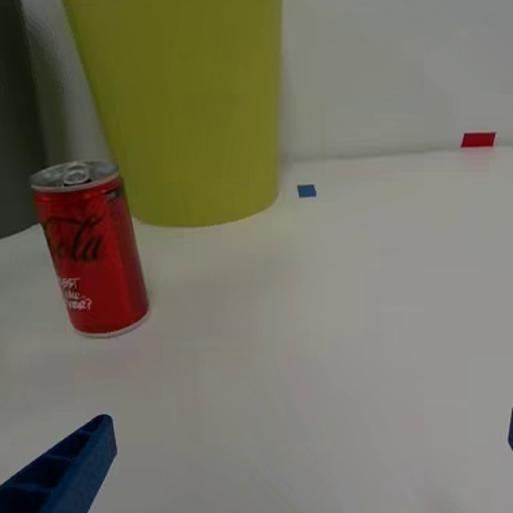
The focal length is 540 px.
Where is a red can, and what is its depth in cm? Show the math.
Position in the image: (90, 248)
Opposite edges: (71, 163), (114, 335)
Span in the image = sqrt((114 - 71)^2 + (335 - 163)^2) = 177 px
Actual span: about 11.4 cm
Distance from the camera = focal length * actual span / span in the image = 540 * 11.4 / 177 = 34.8 cm
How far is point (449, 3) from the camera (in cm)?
60.9
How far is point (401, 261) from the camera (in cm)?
43.1
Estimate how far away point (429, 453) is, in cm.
25.8
